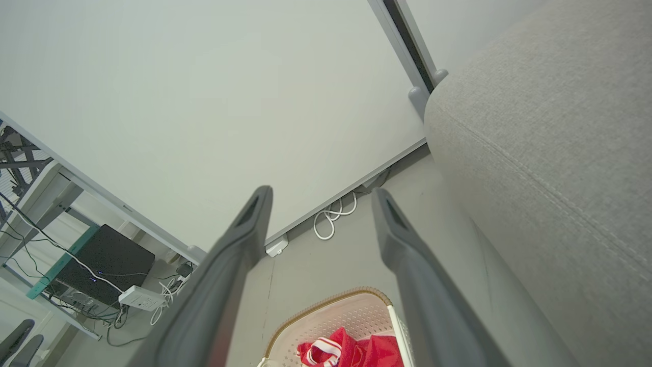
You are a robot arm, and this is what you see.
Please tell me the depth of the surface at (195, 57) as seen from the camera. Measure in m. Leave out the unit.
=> 0.615
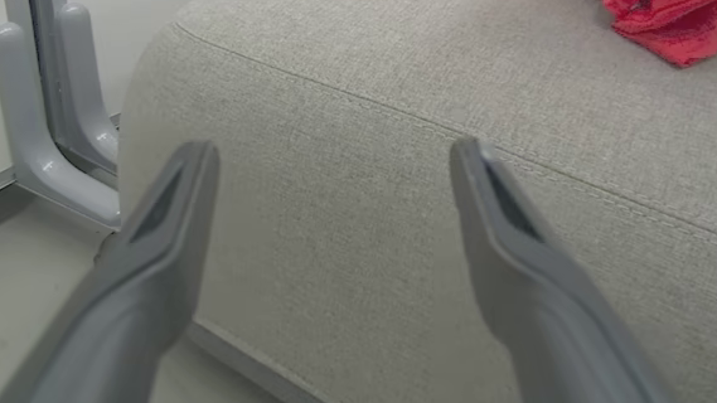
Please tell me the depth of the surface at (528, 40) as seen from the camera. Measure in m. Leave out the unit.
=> 0.366
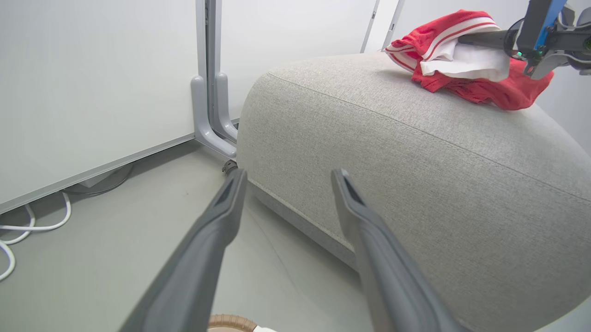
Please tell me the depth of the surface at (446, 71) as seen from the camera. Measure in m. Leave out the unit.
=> 0.309
